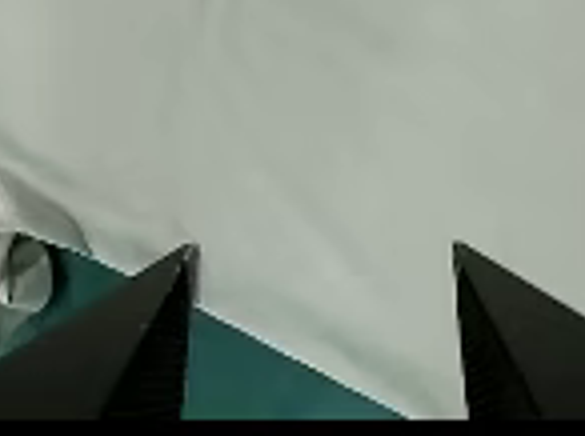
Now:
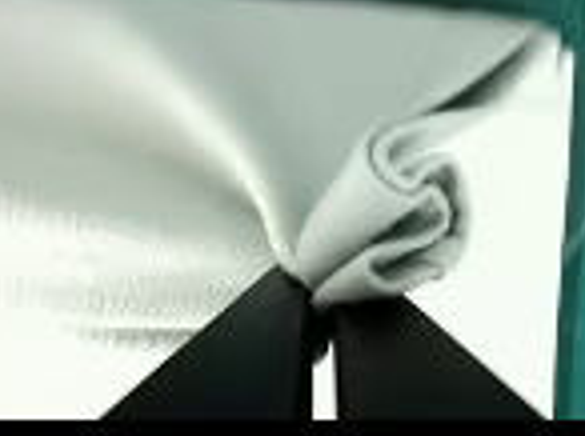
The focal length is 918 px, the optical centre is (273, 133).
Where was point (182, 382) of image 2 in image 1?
on the gripper
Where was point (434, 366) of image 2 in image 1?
on the gripper
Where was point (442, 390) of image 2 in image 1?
on the gripper
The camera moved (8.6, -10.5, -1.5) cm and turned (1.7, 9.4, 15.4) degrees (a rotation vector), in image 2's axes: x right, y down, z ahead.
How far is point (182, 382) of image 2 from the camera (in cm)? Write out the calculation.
Match in image 1: it moves with the camera, so can't triangulate
Depth by eye ~ 11.2 cm
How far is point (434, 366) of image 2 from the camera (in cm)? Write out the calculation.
Match in image 1: it moves with the camera, so can't triangulate
Depth by eye ~ 11.8 cm
